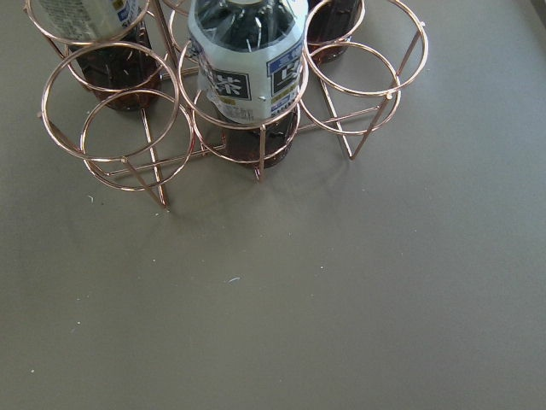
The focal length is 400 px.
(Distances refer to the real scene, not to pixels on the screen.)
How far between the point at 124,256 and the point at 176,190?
7.2cm

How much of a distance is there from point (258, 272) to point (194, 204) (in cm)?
8.4

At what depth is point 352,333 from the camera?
332 millimetres

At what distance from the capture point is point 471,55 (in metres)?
0.409

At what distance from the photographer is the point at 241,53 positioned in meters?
0.197

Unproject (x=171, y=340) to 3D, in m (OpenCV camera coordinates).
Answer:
(-0.084, 0.109, 0.327)

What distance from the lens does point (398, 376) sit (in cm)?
32.5

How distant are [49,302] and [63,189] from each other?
0.100 metres

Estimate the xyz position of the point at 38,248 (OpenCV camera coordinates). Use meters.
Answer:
(-0.203, 0.035, 0.343)

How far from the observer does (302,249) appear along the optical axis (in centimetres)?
35.0

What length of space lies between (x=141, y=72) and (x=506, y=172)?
1.119ft

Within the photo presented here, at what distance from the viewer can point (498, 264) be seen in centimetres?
35.2

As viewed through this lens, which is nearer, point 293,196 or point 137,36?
point 137,36

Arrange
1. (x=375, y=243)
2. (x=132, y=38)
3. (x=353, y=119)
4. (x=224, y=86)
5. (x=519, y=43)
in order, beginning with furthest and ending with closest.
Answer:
(x=519, y=43) > (x=353, y=119) > (x=375, y=243) > (x=132, y=38) > (x=224, y=86)

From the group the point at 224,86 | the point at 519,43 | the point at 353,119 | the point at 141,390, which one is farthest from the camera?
the point at 519,43

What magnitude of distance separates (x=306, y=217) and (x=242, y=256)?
67 millimetres

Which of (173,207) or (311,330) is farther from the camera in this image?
(173,207)

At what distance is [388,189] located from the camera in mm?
368

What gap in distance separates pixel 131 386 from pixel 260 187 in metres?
0.196

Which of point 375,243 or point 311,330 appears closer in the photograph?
point 311,330

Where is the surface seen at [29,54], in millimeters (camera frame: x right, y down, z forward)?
(-242, -152, 392)

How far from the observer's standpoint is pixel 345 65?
40.2 cm

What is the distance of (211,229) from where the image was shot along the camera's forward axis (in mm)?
352
